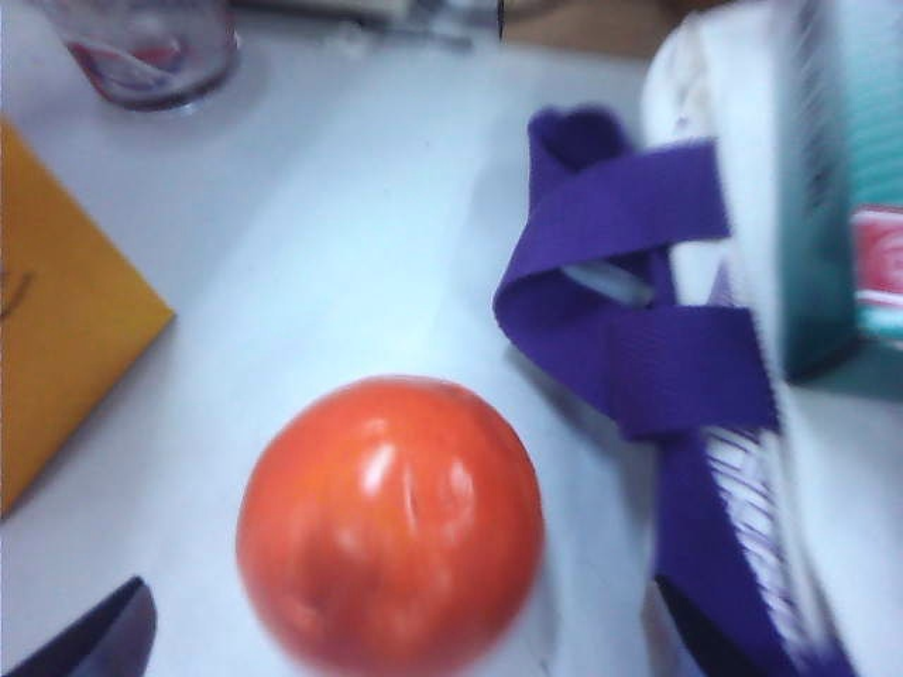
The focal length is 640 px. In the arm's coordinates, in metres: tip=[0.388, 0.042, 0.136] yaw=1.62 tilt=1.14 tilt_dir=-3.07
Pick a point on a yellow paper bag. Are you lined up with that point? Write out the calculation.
Yellow paper bag: at (82, 313)
Going straight down, the gripper lands at: (428, 640)
Error right in the image ≈ -0.116 m
Error up in the image ≈ 0.095 m
Image right, in the arm's axes = (cos(yaw), sin(yaw)) = (cos(1.62), sin(1.62)) = (-0.049, 0.999)
Image up, in the arm's axes = (-sin(yaw), cos(yaw)) = (-0.999, -0.049)
Move = error right × image right + error up × image up = -0.116 × (-0.049, 0.999) + 0.095 × (-0.999, -0.049) = (-0.089, -0.121) m
New position = tip + move = (0.388, 0.042) + (-0.089, -0.121) = (0.299, -0.079) m
Length of the move = √((-0.089)² + (-0.121)²) = 0.150 m
Lined up (within 0.02 m)? 0.150 ≥ 0.02, so no
